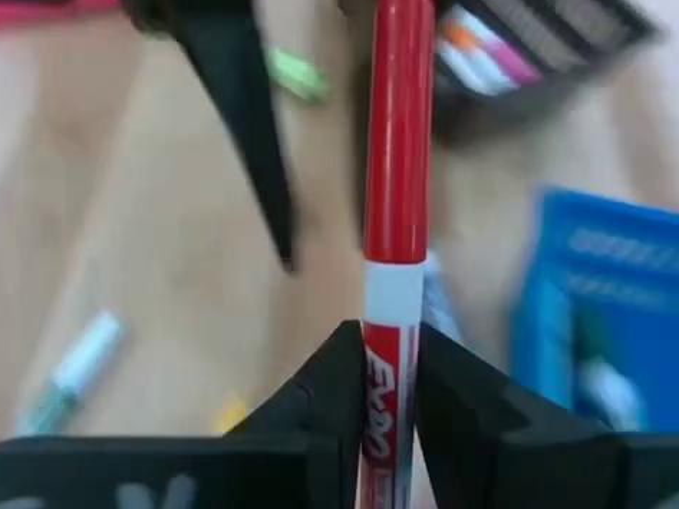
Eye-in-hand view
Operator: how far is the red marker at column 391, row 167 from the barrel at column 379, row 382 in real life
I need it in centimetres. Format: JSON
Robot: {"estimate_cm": 3.9}
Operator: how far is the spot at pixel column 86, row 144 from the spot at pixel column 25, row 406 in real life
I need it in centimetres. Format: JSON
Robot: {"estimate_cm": 12.3}
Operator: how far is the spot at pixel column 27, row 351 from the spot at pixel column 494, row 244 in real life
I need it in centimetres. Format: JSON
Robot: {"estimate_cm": 20.0}
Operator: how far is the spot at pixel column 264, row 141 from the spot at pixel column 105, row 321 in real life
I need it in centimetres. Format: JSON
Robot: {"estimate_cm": 12.1}
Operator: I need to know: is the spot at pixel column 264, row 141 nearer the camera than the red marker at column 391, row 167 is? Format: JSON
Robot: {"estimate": false}
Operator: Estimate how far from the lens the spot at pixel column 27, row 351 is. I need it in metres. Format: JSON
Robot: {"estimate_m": 0.178}
